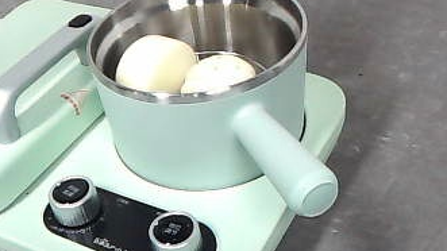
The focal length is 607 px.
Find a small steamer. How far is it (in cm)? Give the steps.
Location: (197, 138)
Opposite edges: (108, 123), (304, 88)
Size in pixels = √((304 − 108)² + (123 − 88)²) = 199 px
Real size ≈ 14.0 cm
Depth = focal length × real size ÷ size in pixels = 607 × 14.0 ÷ 199 = 42.7 cm
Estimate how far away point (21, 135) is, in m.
0.456
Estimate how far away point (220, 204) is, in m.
0.423
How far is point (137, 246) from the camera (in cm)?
40.4
